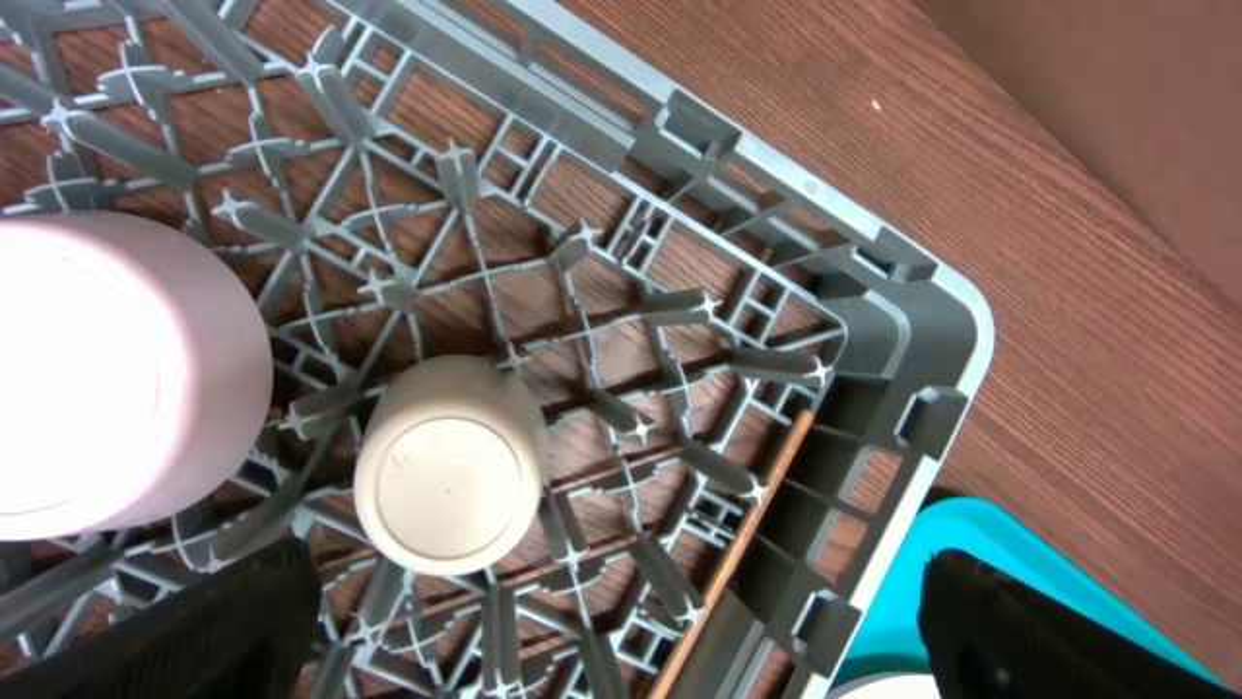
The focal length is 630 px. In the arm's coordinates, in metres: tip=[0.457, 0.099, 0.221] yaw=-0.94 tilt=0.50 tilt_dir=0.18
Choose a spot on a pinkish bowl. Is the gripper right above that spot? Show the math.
Pinkish bowl: pixel (107, 369)
Spot straight below the gripper: (541, 455)
Offset right in the picture ≈ -0.131 m
Offset up in the picture ≈ 0.026 m
Picture right, in the arm's axes = (cos(yaw), sin(yaw)) = (cos(-0.94), sin(-0.94)) = (0.590, -0.808)
Picture up, in the arm's axes = (-sin(yaw), cos(yaw)) = (0.808, 0.590)
Move = offset right × picture right + offset up × picture up = -0.131 × (0.590, -0.808) + 0.026 × (0.808, 0.590) = (-0.056, 0.121) m
New position = tip + move = (0.457, 0.099) + (-0.056, 0.121) = (0.401, 0.220) m
Length of the move = √((-0.056)² + 0.121²) = 0.133 m
Lined up (within 0.02 m)? 0.133 ≥ 0.02, so no
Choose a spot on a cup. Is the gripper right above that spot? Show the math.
Cup: pixel (447, 466)
Spot straight below the gripper: (541, 455)
Offset right in the picture ≈ -0.029 m
Offset up in the picture ≈ -0.002 m
Picture right, in the arm's axes = (cos(yaw), sin(yaw)) = (cos(-0.94), sin(-0.94)) = (0.590, -0.808)
Picture up, in the arm's axes = (-sin(yaw), cos(yaw)) = (0.808, 0.590)
Move = offset right × picture right + offset up × picture up = -0.029 × (0.590, -0.808) + (-0.002) × (0.808, 0.590) = (-0.019, 0.022) m
New position = tip + move = (0.457, 0.099) + (-0.019, 0.022) = (0.438, 0.121) m
Length of the move = √((-0.019)² + 0.022²) = 0.029 m
Lined up (within 0.02 m)? 0.029 ≥ 0.02, so no
